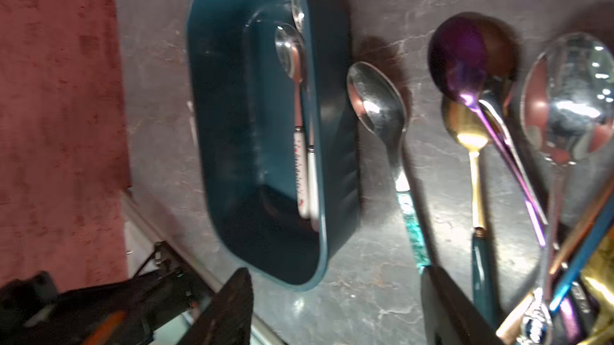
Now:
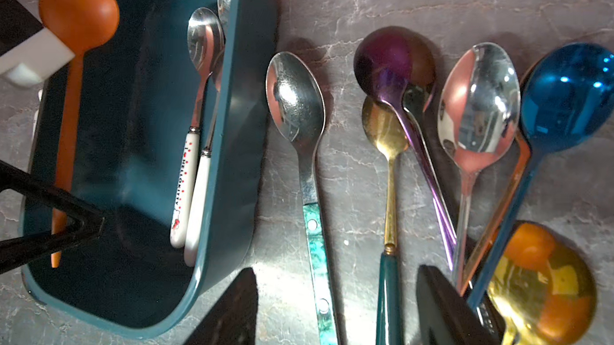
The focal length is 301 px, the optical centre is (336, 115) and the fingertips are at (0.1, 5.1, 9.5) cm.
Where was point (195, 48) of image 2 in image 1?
[284, 61]
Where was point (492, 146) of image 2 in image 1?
[587, 143]
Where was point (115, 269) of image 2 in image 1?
[269, 233]
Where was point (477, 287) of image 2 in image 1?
[570, 270]
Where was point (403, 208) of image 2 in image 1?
[491, 194]
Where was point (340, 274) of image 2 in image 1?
[436, 246]
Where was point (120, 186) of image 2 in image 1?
[257, 171]
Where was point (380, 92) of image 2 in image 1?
[456, 89]
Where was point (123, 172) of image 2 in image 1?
[256, 160]
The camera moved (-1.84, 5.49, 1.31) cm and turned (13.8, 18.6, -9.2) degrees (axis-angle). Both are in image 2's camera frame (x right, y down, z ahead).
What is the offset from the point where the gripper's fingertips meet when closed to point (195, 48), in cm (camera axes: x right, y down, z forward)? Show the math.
Same point in image 1: (284, 61)
Lens distortion: small
Without the rotation = (284, 61) rotated by (-13.8, -18.6, 9.2) degrees = (180, 116)
Shift in y = 116 − 48 = 68 px
Pixels from centre = 116 − 115 = 1 px
Depth = (focal length × move down − pixels from centre × move ahead) ÷ shift = (301 × 5.49 − 1 × 1.31) ÷ 68 = (1652.49 − 1.31) ÷ 68 = 1651.18 ÷ 68 = 24.3 cm
Right of the camera ≈ -11.4 cm
Down from the camera ≈ -5.0 cm
From the fingertips = (right, down, depth) − fingertips = (-11.4, -5.0, 24.3) − (0.1, 5.1, 9.5) = (-11.5, -10.1, 14.8) cm
Between the fingers? no
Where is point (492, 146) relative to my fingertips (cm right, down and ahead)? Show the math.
Same point in image 1: (587, 143)
Lens distortion: small
Without the rotation = (587, 143) rotated by (-13.8, -18.6, 9.2) degrees = (451, 236)
Shift in y = 236 − 146 = 90 px
Pixels from centre = 236 − 115 = 121 px
Depth = (focal length × move down − pixels from centre × move ahead) ÷ shift = (301 × 5.49 − 121 × 1.31) ÷ 90 = (1652.49 − 158.51) ÷ 90 = 1493.98 ÷ 90 = 16.6 cm
Right of the camera = (x − centre x) × depth ÷ focal length = (492 − 336) × 16.6 ÷ 301 = 8.6 cm
Down from the camera = (y − centre y) × depth ÷ focal length = (146 − 115) × 16.6 ÷ 301 = 1.7 cm
From the fingertips = (right, down, depth) − fingertips = (8.6, 1.7, 16.6) − (0.1, 5.1, 9.5) = (8.5, -3.4, 7.1) cm
Between the fingers? no
